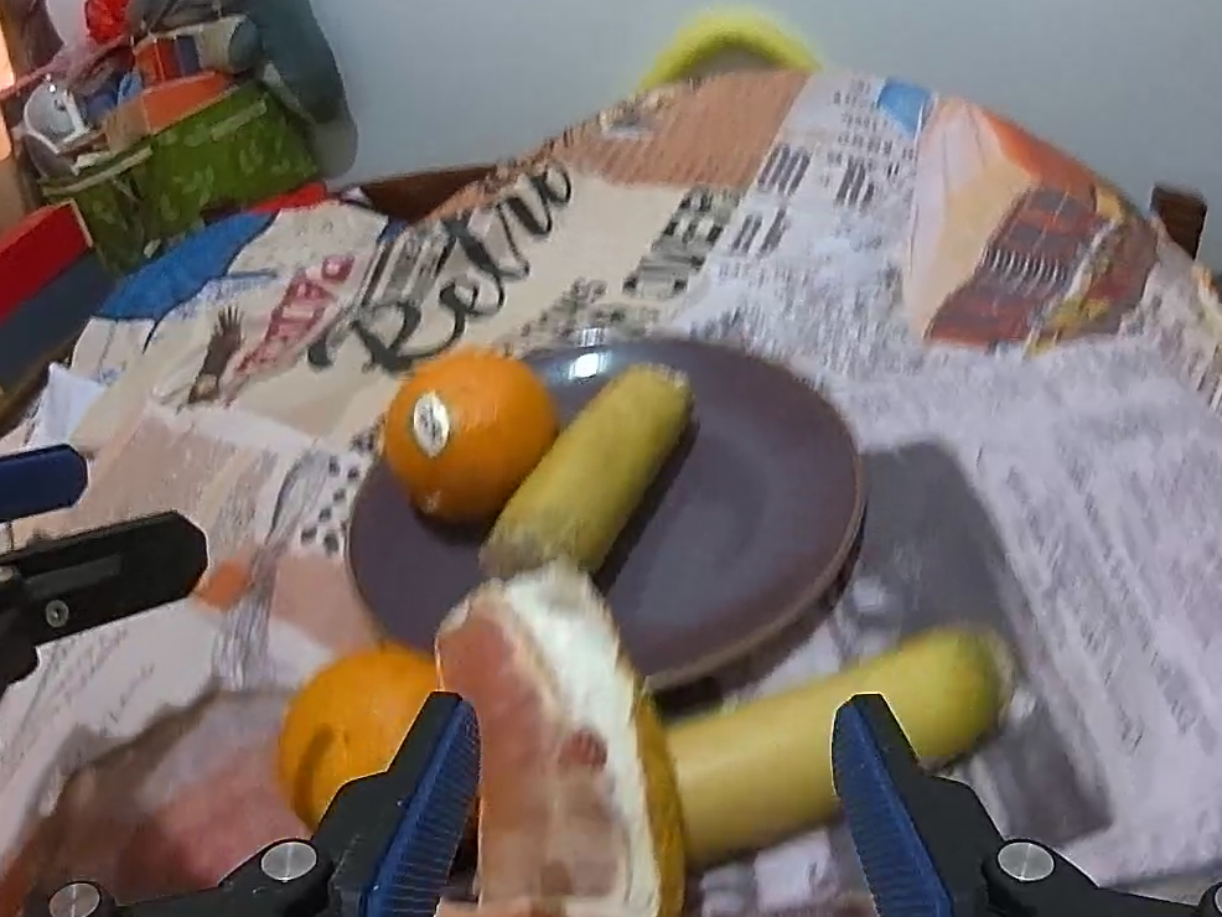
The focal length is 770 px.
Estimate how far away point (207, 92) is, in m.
1.220
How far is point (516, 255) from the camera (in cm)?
50.4
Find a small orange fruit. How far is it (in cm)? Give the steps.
Position in the image: (470, 424)
Edge pixels: (411, 498), (519, 361)
Size in the image = sqrt((519 - 411)^2 + (498 - 361)^2) = 174 px
True size ≈ 6.4 cm
Distance from the camera = focal length * true size / size in the image = 770 * 6.4 / 174 = 28.3 cm
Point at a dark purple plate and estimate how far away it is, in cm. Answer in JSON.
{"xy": [745, 529], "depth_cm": 26.9}
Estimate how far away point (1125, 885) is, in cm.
17.6
